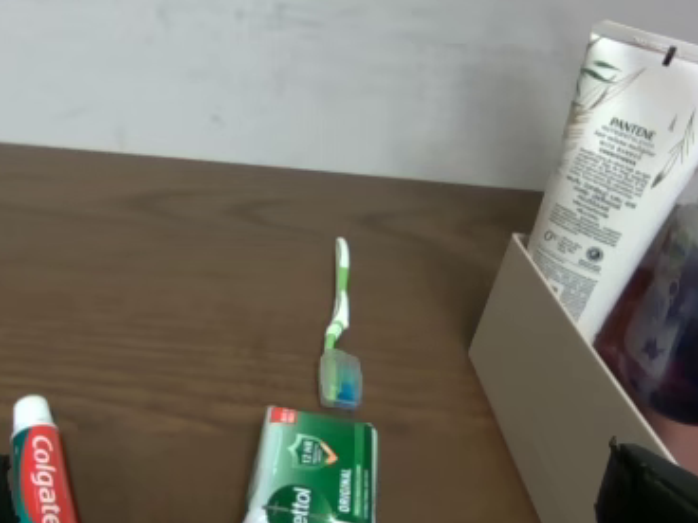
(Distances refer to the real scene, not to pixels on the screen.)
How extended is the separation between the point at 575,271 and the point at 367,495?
0.17 metres

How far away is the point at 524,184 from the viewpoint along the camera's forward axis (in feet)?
2.23

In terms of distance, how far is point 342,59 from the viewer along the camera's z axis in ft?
1.88

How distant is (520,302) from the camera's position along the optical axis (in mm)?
356

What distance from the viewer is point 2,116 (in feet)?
1.80

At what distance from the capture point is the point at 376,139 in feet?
2.05

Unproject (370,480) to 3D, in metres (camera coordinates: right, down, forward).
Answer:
(0.009, 0.097, 0.272)

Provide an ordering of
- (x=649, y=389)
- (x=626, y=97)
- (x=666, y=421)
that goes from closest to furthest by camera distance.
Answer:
(x=626, y=97), (x=649, y=389), (x=666, y=421)

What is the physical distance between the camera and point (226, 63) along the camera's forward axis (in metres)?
0.56

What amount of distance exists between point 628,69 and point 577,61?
335 mm

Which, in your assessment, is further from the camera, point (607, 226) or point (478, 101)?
point (478, 101)

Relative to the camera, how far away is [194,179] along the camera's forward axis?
56.6 cm

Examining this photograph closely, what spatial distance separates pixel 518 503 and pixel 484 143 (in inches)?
16.27

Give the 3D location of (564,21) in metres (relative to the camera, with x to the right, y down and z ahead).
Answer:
(0.198, -0.223, 0.589)

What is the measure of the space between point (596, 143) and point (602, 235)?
0.155ft

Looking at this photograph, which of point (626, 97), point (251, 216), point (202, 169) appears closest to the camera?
point (626, 97)

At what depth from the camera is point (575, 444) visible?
11.64 inches

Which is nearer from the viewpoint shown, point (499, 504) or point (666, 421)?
point (499, 504)

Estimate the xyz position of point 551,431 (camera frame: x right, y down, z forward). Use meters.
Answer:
(0.099, 0.084, 0.314)

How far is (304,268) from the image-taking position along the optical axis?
18.46 inches

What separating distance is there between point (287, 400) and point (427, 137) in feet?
1.21

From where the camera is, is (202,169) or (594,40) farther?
(202,169)

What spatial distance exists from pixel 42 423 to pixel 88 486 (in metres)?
0.04
